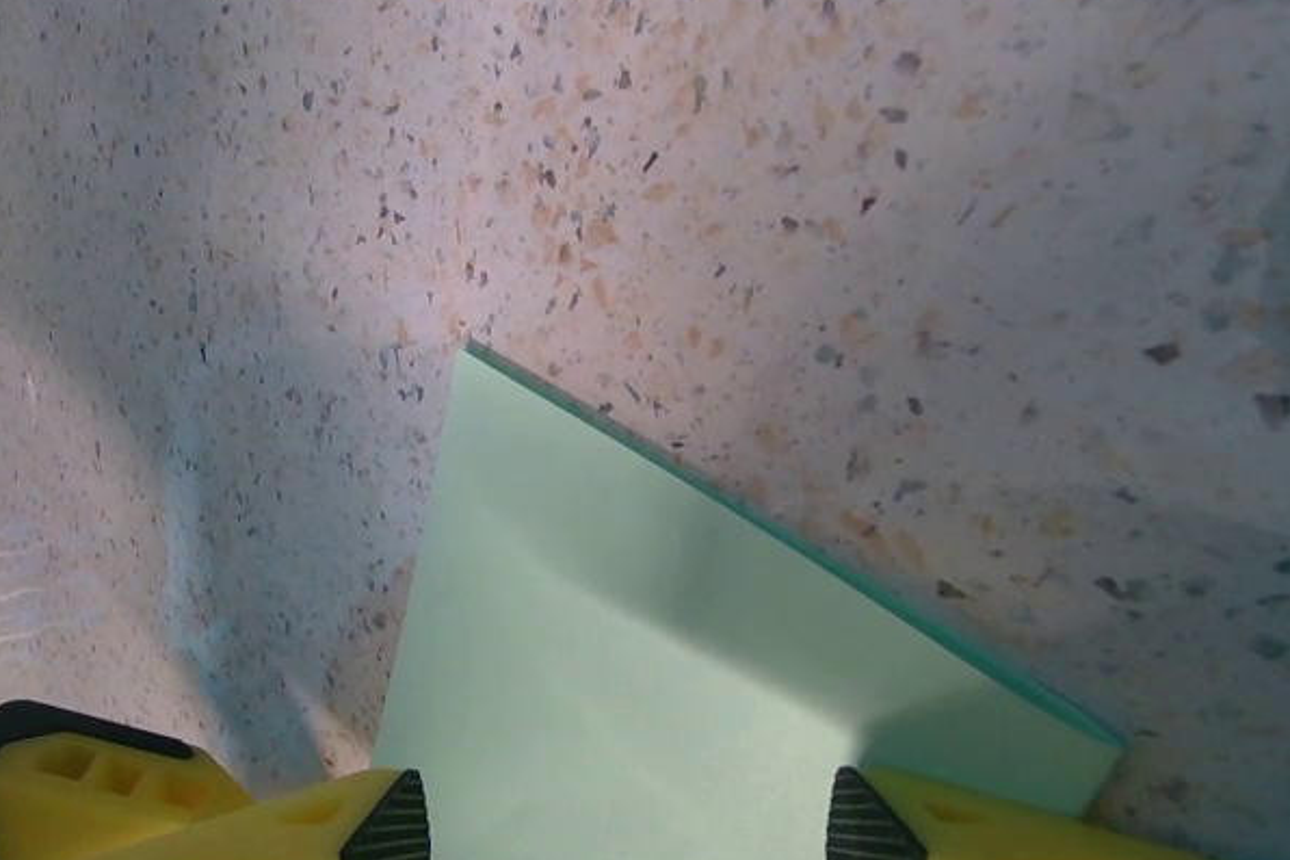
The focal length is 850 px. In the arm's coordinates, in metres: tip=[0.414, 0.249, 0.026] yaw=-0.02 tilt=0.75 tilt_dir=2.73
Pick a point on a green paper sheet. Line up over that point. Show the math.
Green paper sheet: pixel (637, 687)
Where the gripper would land: (718, 752)
Offset right in the picture ≈ -0.013 m
Offset up in the picture ≈ 0.005 m
Picture right, in the arm's axes = (cos(yaw), sin(yaw)) = (cos(-0.02), sin(-0.02)) = (1.000, -0.020)
Picture up, in the arm's axes = (-sin(yaw), cos(yaw)) = (0.020, 1.000)
Move = offset right * picture right + offset up * picture up = -0.013 * (1.000, -0.020) + 0.005 * (0.020, 1.000) = (-0.013, 0.005) m
Target = tip + move = (0.414, 0.249) + (-0.013, 0.005) = (0.401, 0.254) m
Distance to move = sqrt((-0.013)^2 + 0.005^2) = 0.014 m
Lined up to begin with (within 0.02 m)? 0.014 < 0.02, so yes
